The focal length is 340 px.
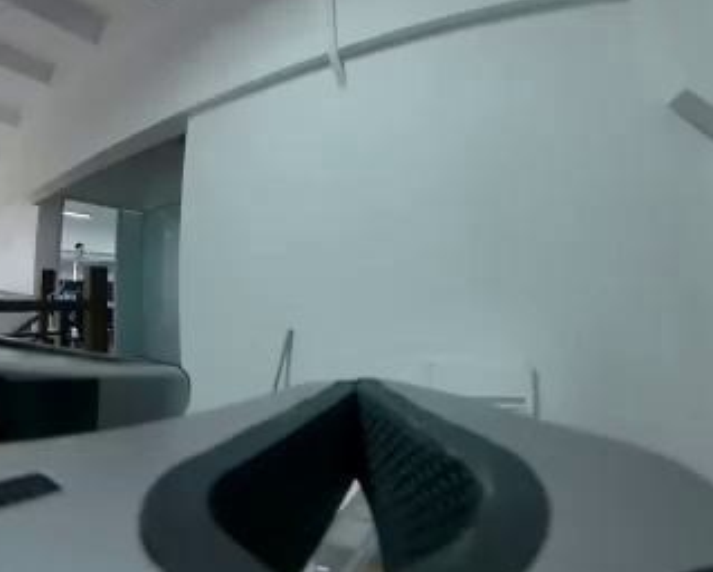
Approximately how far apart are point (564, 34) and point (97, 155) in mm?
3083

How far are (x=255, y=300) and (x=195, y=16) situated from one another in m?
1.865

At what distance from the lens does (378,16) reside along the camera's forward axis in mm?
1119

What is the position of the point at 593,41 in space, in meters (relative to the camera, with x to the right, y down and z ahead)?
(0.859, -0.827, 0.845)

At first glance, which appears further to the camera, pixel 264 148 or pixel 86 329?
pixel 86 329

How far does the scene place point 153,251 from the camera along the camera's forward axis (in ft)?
14.830

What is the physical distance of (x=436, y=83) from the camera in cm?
109.8

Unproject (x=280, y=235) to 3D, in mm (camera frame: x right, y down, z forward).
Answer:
(-328, -210, 1426)

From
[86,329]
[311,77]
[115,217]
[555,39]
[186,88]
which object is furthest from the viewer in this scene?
[115,217]

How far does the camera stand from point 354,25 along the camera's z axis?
1169 millimetres

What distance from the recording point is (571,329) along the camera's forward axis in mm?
976

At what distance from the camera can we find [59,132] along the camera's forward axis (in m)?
2.553

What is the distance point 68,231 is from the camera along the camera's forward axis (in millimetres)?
4043

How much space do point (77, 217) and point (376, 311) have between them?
5.139 meters

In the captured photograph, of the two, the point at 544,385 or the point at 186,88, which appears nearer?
the point at 544,385

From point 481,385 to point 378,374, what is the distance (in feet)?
1.215

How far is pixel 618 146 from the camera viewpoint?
2.837ft

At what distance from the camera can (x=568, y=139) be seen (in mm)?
931

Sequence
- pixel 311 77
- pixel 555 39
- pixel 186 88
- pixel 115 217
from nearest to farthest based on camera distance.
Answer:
pixel 555 39 < pixel 311 77 < pixel 186 88 < pixel 115 217

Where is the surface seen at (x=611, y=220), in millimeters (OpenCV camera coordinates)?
(802, -174, 900)

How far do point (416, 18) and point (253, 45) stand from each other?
87.2 cm

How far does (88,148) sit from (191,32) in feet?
4.512
